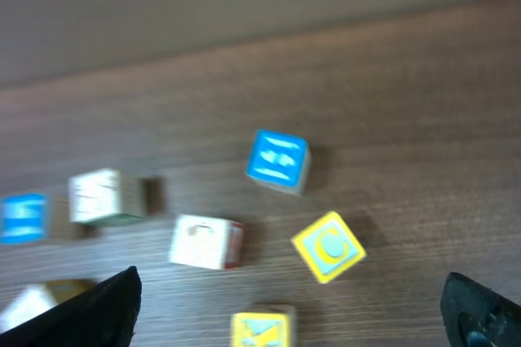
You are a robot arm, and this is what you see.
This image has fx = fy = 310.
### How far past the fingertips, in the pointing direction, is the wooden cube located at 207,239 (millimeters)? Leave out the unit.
79

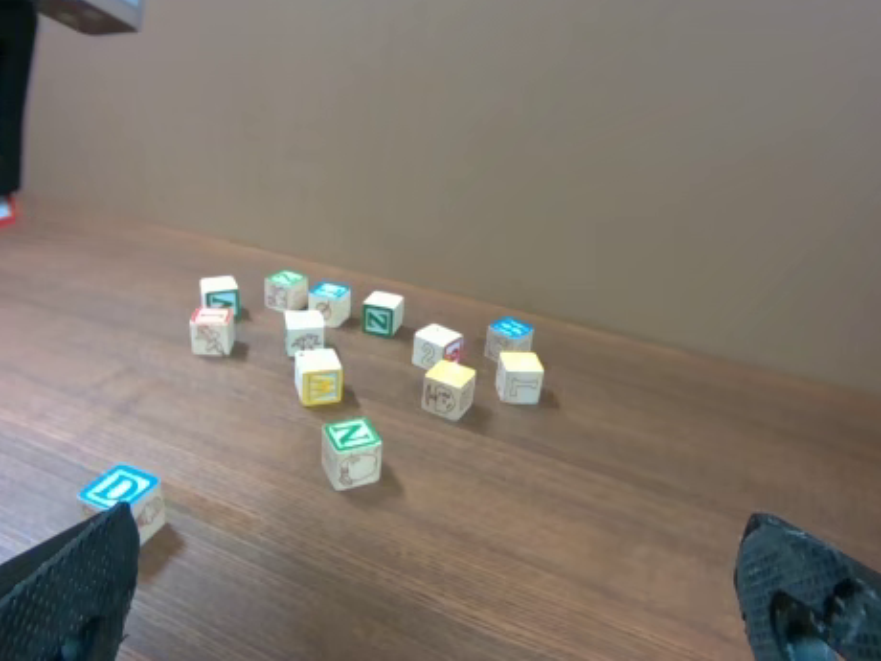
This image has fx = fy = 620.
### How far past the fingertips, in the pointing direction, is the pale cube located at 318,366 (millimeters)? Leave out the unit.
323

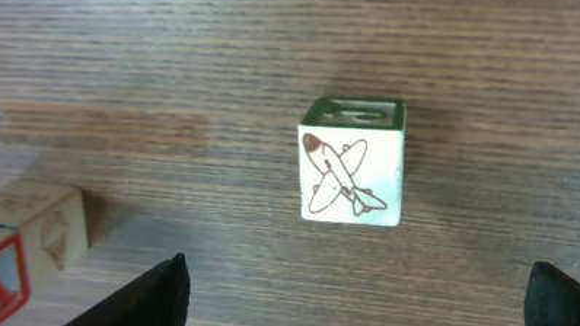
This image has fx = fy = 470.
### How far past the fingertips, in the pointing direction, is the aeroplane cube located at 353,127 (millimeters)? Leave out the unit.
46

